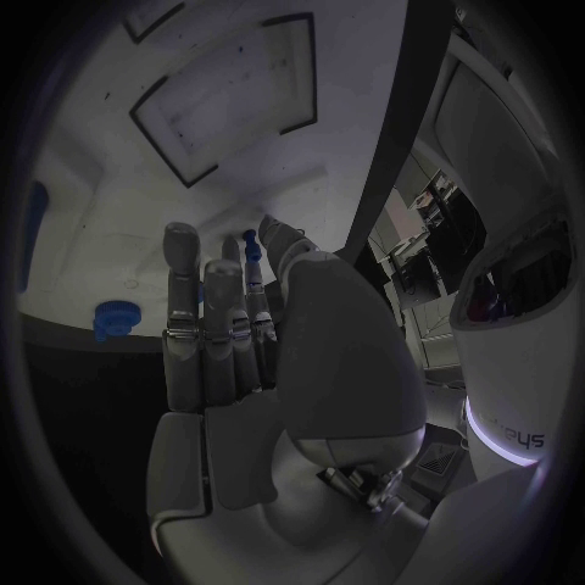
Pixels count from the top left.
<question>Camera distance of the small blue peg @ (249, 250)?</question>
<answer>Its depth is about 5.0 inches.</answer>
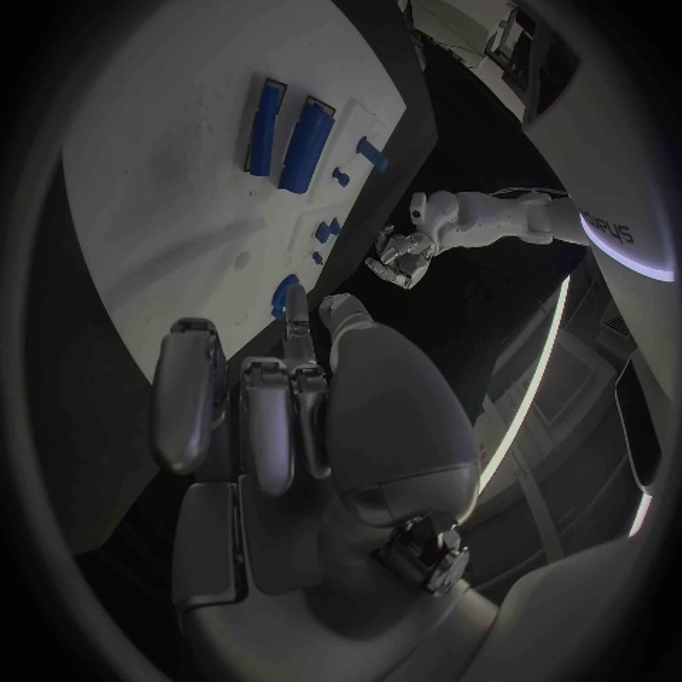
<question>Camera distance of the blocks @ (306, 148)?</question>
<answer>Its depth is about 4.8 inches.</answer>
